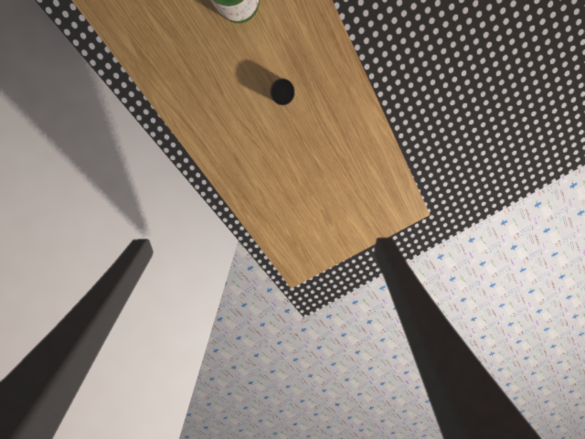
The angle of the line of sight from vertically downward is 23 deg.
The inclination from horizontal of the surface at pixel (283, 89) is 0 deg.
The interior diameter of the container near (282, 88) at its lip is 3.3 centimetres.
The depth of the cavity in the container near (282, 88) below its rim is 2.4 centimetres.
